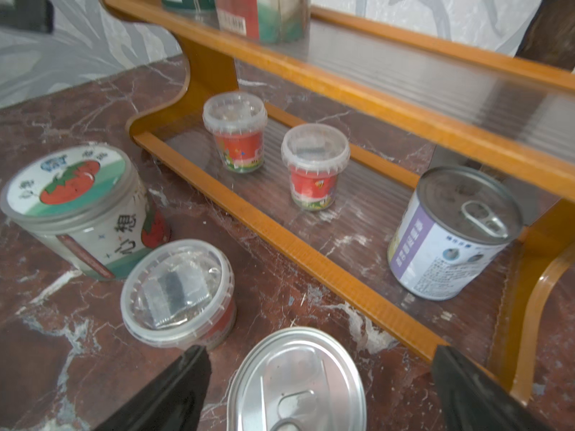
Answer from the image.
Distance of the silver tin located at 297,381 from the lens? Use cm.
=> From the lens, the silver tin located at 297,381 is about 14.1 centimeters away.
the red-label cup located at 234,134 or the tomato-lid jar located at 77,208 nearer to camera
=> Checking the red-label cup located at 234,134 against the tomato-lid jar located at 77,208, the one with less depth is the tomato-lid jar.
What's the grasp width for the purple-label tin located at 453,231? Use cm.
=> To fit around the purple-label tin located at 453,231, the fingers should spread 7.5 centimeters.
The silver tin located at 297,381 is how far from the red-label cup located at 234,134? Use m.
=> Measured point to point, the red-label cup located at 234,134 and the silver tin located at 297,381 are 0.222 meters apart.
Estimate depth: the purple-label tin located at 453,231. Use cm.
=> Seen from the camera, the purple-label tin located at 453,231 lies at a depth of 16.2 centimeters.
